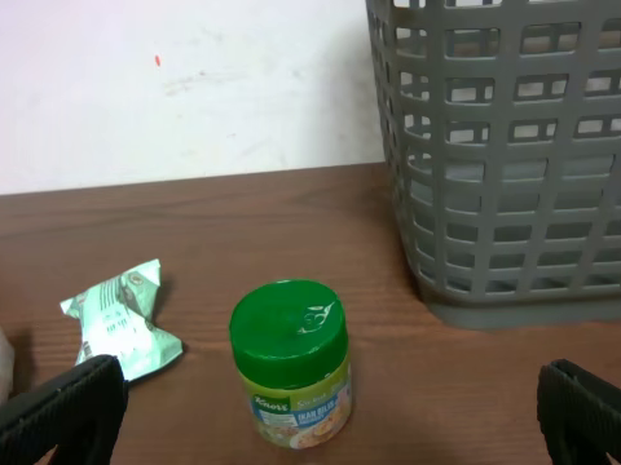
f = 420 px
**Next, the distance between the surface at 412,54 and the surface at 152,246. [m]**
0.365

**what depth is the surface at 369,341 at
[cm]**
32.2

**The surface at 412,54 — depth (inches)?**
8.7

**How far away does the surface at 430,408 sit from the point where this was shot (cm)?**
26.7

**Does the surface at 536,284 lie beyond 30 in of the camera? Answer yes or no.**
no

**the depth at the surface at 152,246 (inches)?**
18.9

